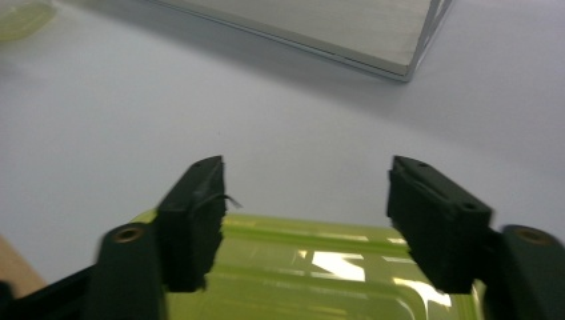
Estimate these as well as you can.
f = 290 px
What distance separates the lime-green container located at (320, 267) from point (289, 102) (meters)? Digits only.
0.13
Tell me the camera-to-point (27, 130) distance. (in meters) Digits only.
0.24
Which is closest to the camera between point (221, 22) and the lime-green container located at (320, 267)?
lime-green container located at (320, 267)
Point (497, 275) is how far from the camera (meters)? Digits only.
0.06
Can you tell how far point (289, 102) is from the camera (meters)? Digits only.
0.23
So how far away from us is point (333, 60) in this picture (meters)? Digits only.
0.25
